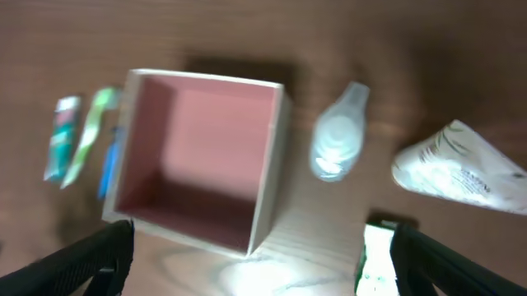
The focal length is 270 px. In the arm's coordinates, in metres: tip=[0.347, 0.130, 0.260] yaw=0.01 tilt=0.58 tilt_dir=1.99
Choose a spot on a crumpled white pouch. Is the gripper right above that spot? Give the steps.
Crumpled white pouch: at (461, 168)
Spot straight below the gripper: (312, 192)
Offset right in the image ≈ 0.104 m
Offset up in the image ≈ 0.029 m
Image right, in the arm's axes = (cos(yaw), sin(yaw)) = (cos(0.01), sin(0.01)) = (1.000, 0.010)
Image up, in the arm's axes = (-sin(yaw), cos(yaw)) = (-0.010, 1.000)
Move = offset right × image right + offset up × image up = 0.104 × (1.000, 0.010) + 0.029 × (-0.010, 1.000) = (0.104, 0.030) m
Goal = tip + move = (0.347, 0.130) + (0.104, 0.030) = (0.451, 0.160) m
Length of the move = √(0.104² + 0.030²) = 0.108 m
Lined up (within 0.02 m)? 0.108 ≥ 0.02, so no
